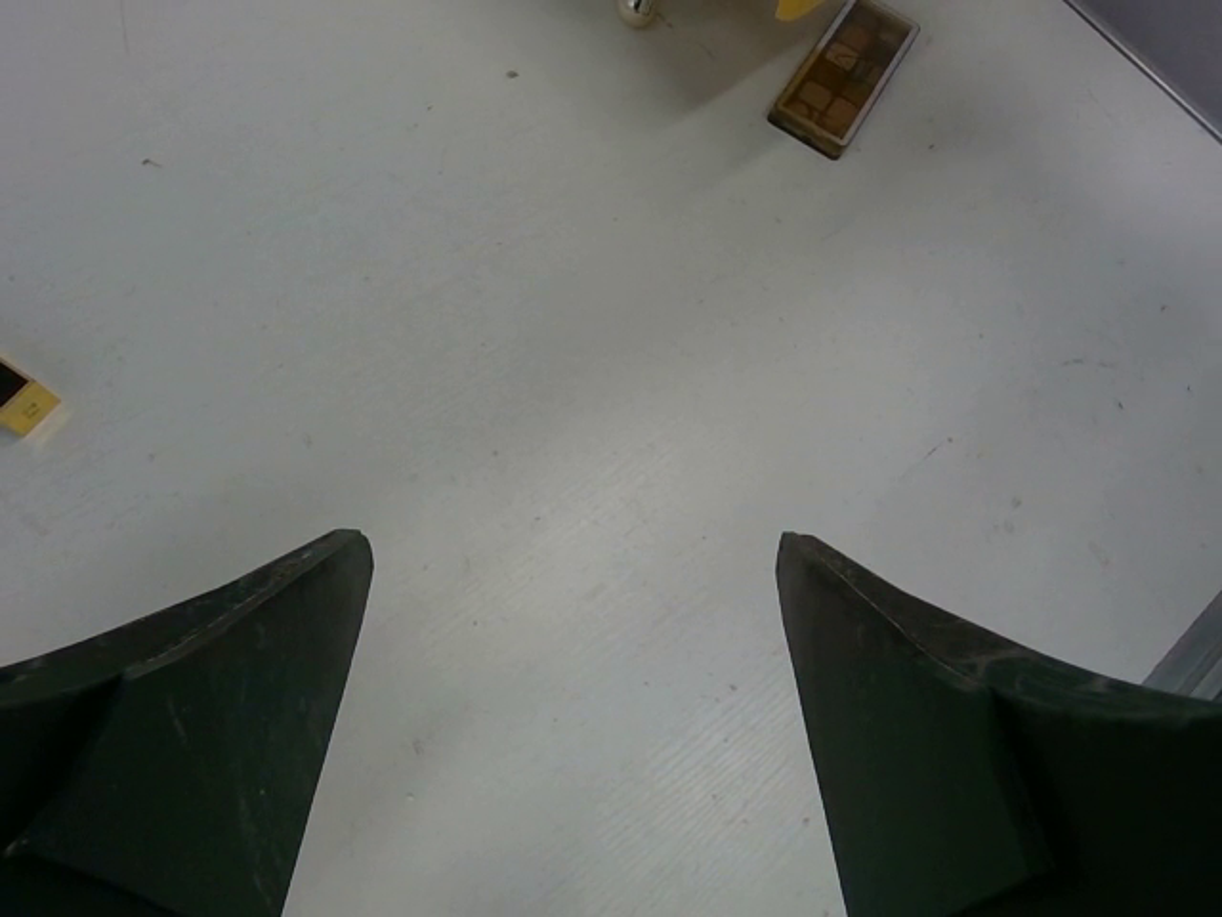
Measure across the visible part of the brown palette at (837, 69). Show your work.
Physical size ≈ 4.9 cm
Edge pixels: (812, 54), (877, 94)
Size in the image = √((877 - 812)² + (94 - 54)²) = 76 px
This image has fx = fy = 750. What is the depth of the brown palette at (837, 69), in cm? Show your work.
Depth = focal length · physical size / size in the image = 750 · 4.9 / 76 = 48.4 cm
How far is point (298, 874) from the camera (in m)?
0.301
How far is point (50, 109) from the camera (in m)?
0.393
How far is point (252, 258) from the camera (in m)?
0.383
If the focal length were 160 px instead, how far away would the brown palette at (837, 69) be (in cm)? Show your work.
Depth = focal length · physical size / size in the image = 160 · 4.9 / 76 = 10.3 cm
